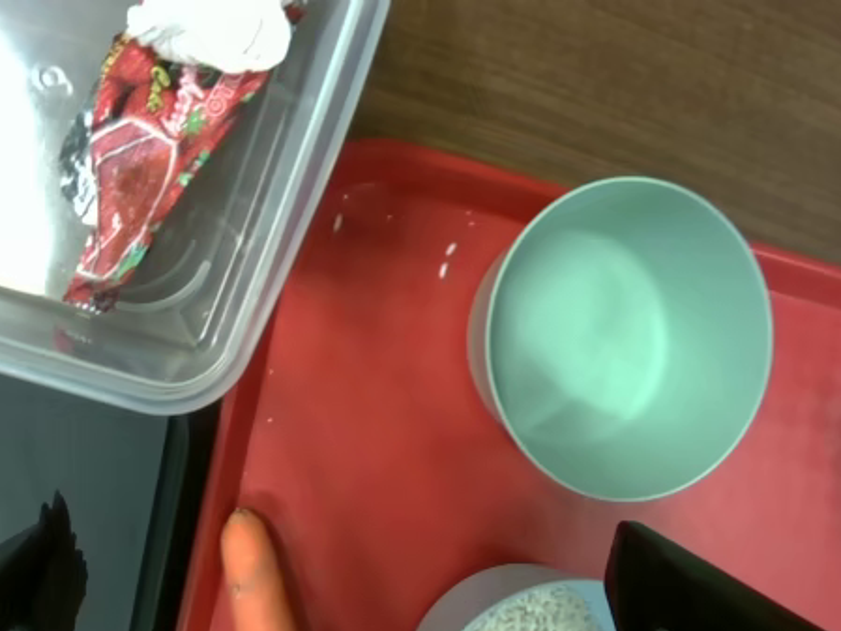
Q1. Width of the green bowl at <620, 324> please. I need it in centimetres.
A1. ~12.0 cm.

